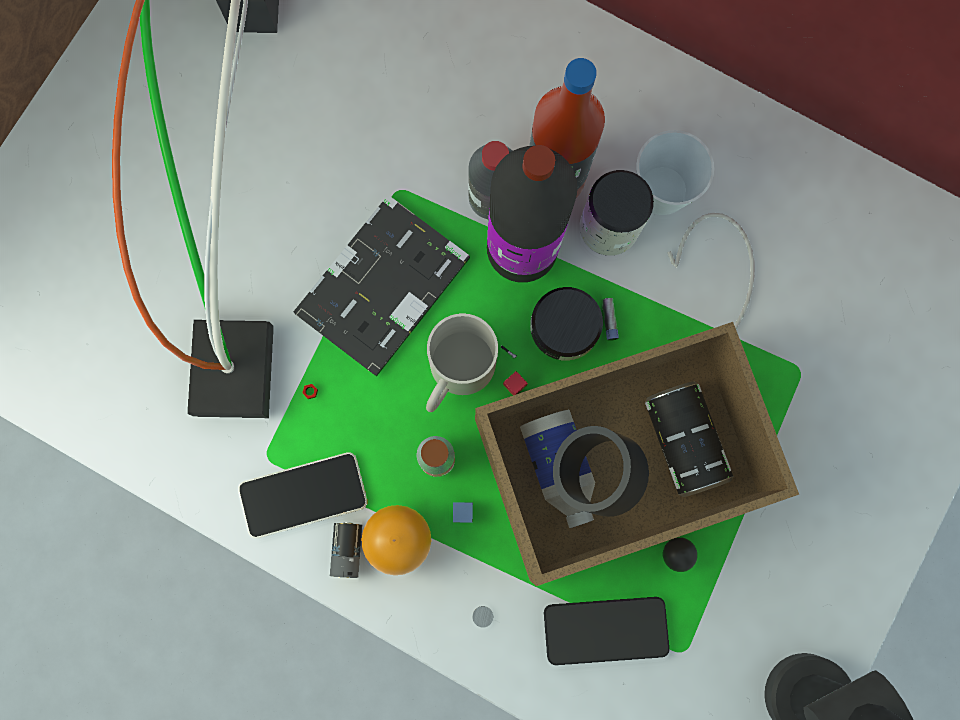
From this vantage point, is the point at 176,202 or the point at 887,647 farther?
the point at 887,647

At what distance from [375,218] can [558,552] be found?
459 millimetres

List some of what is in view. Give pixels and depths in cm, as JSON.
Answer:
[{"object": "bottle", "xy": [543, 457], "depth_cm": 119.1}]

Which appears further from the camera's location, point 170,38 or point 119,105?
point 170,38

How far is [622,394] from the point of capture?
1260 millimetres

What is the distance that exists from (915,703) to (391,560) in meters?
1.439

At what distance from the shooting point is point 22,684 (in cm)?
209.6

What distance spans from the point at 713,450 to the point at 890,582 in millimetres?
273

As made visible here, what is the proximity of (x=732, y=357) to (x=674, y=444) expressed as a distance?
119 millimetres

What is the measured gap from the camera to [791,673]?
1179mm

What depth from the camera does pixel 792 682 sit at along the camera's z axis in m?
1.178

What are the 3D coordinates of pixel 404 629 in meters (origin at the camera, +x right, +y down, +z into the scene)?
(-0.088, 0.313, 1.216)

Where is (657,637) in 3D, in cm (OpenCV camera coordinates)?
(20.5, 32.1, 121.0)

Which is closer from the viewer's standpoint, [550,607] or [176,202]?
[176,202]

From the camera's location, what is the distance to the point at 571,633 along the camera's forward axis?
1.209m

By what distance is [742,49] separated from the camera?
1.316 metres

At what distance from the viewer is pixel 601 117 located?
1.110 meters

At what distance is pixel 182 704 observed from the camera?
209.3 cm
